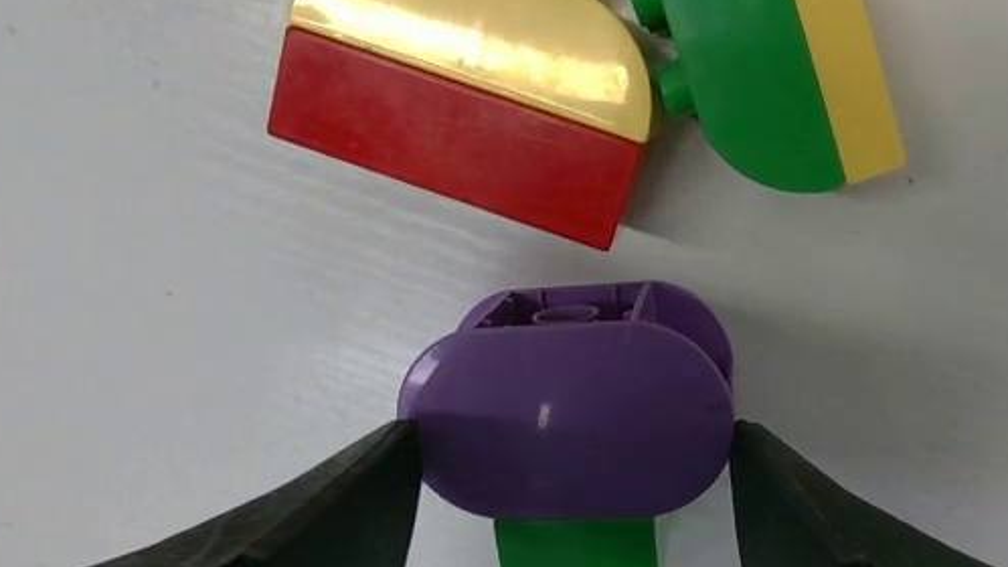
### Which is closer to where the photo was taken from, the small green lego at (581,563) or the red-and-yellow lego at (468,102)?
the red-and-yellow lego

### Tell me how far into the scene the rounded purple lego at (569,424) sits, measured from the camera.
approximately 13.7 centimeters

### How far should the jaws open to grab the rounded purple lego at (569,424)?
approximately 6.0 centimeters

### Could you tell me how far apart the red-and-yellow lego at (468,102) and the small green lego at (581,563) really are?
approximately 8.8 centimeters

